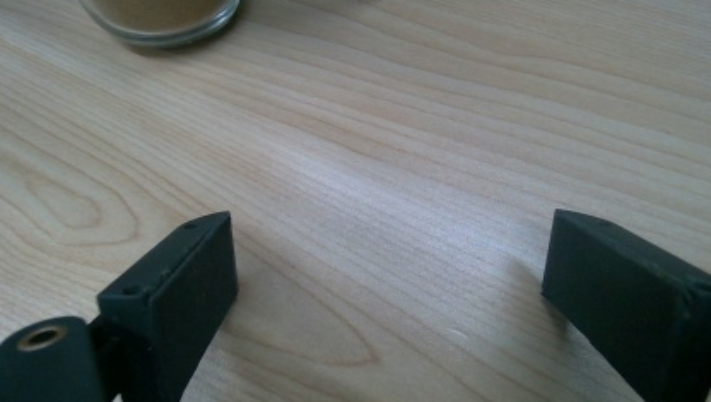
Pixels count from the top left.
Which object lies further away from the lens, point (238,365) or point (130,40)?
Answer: Point (130,40)
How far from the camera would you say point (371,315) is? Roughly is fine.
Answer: Approx. 0.10 meters
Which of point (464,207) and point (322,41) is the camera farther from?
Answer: Point (322,41)
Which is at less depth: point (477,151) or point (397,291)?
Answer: Point (397,291)
